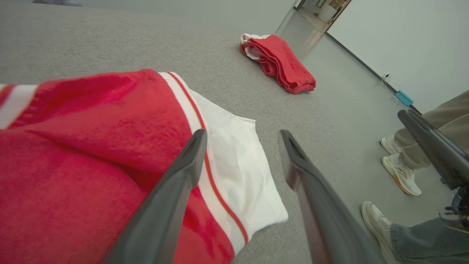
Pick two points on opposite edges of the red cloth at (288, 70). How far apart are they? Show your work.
Real span ≈ 15.9 cm
Endpoints: (253, 37), (310, 90)
Apparent span = √((310 − 253)² + (90 − 37)²) = 78 px
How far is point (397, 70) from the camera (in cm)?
300.6
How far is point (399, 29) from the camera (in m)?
2.845
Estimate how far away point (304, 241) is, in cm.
18.0
